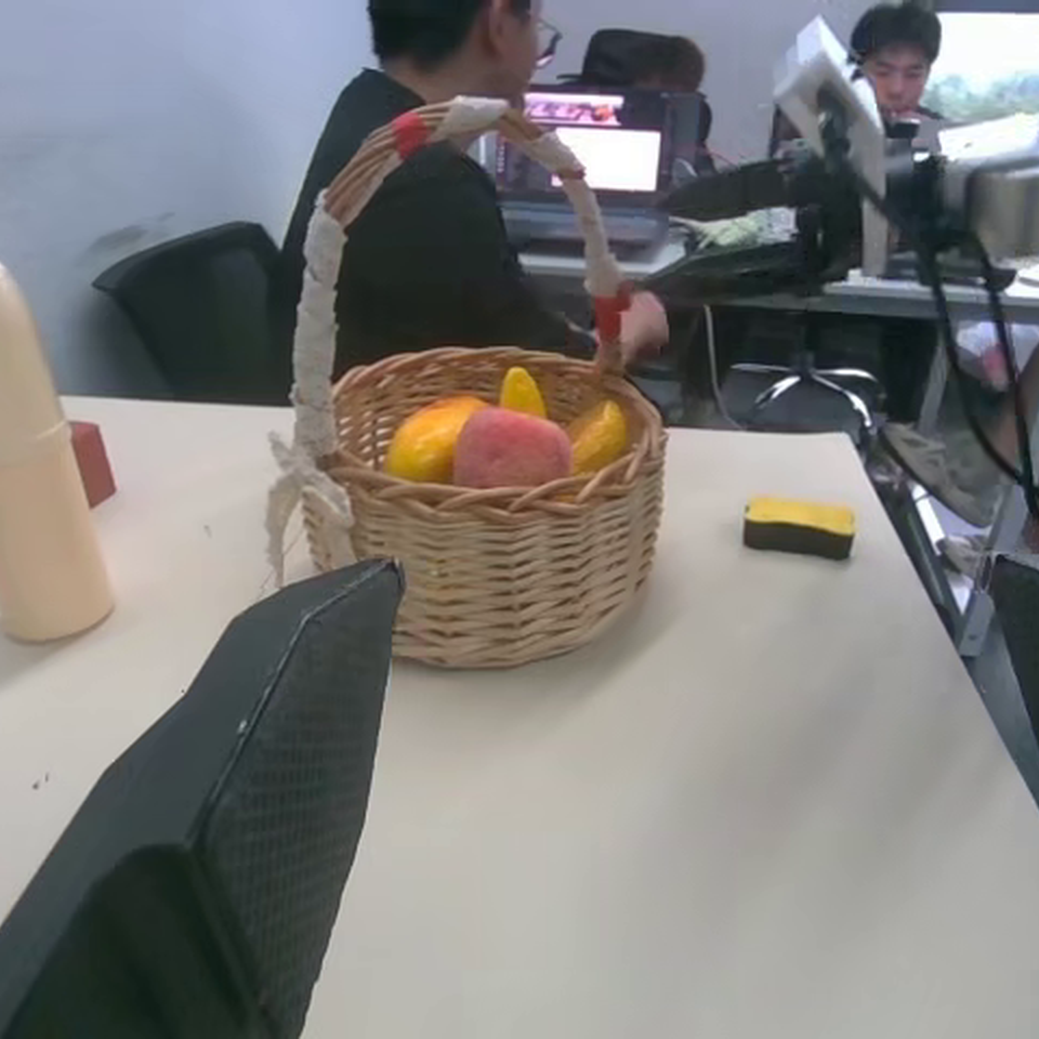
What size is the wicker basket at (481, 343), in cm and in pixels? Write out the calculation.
Real size ≈ 25.6 cm
Edge pixels: (450, 666), (504, 106)
Size in pixels = √((504 - 450)² + (666 - 106)²) = 563 px
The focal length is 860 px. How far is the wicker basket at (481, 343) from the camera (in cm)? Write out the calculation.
Depth = focal length × real size / size in pixels = 860 × 25.6 / 563 = 39.1 cm
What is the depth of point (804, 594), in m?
0.518
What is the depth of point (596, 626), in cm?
46.1
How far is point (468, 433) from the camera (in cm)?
44.0
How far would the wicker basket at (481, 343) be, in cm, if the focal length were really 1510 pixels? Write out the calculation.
Depth = focal length × real size / size in pixels = 1510 × 25.6 / 563 = 68.7 cm
